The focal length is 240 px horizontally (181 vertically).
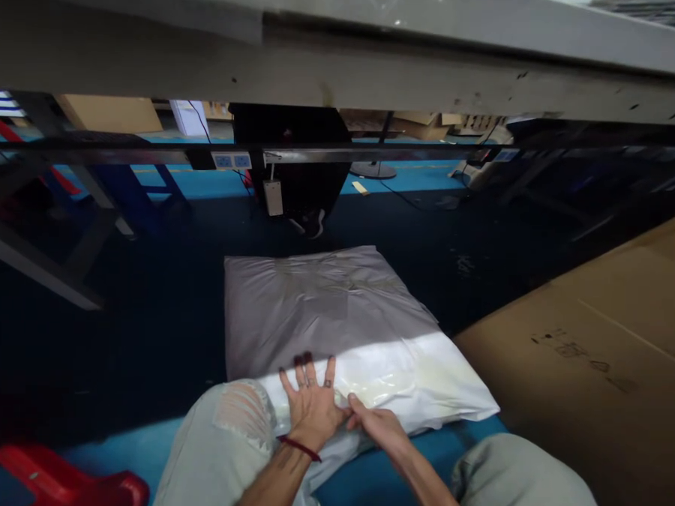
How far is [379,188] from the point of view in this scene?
1626 millimetres

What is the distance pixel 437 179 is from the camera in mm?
1899

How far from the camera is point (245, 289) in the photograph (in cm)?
60.1

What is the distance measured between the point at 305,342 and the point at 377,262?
15.38 inches

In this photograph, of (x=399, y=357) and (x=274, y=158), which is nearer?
(x=399, y=357)

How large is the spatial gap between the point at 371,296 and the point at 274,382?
33.6cm

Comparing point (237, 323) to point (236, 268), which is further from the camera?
point (236, 268)

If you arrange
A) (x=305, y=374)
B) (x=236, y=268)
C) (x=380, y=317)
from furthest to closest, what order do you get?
(x=236, y=268), (x=380, y=317), (x=305, y=374)

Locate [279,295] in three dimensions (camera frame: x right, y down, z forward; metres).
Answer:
(-0.149, 0.146, 0.587)

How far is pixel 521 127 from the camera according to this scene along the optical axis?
4.691ft

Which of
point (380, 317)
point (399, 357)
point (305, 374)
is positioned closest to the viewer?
point (305, 374)

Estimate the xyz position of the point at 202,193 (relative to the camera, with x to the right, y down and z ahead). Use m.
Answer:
(-0.687, -0.401, 1.143)

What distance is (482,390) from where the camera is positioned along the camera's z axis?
0.505 m

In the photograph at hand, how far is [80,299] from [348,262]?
0.763 m

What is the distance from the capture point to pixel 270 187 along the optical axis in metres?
0.749

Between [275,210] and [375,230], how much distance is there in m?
0.794

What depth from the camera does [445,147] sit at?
2.653 feet

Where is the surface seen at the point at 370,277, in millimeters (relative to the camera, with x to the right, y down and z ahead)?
(91, 96, 688)

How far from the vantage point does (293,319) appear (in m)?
0.525

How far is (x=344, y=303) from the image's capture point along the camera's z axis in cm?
57.0

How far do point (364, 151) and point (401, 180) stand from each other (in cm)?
120.4

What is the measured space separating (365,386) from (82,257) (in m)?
0.858
